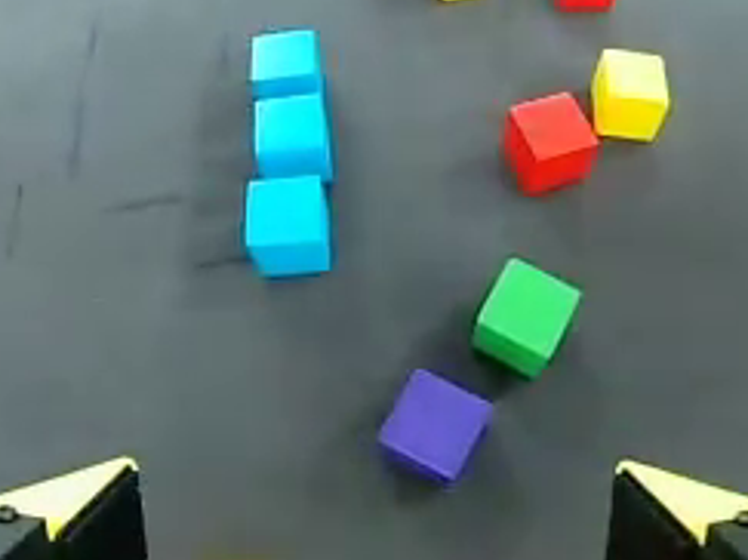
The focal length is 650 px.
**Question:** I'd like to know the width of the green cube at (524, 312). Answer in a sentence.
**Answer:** The green cube at (524, 312) is approximately 0.031 m in width.

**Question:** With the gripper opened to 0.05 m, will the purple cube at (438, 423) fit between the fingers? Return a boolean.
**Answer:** True

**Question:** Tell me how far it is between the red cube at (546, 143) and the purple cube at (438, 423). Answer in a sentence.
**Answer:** A string stretched from the red cube at (546, 143) to the purple cube at (438, 423) would measure 0.125 m.

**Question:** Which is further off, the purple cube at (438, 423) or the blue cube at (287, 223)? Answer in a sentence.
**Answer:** In terms of distance to the camera, between the purple cube at (438, 423) and the blue cube at (287, 223) the larger belongs to the blue cube.

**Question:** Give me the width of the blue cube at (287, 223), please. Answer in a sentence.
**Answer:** Measured across, the blue cube at (287, 223) comes to 0.033 m.

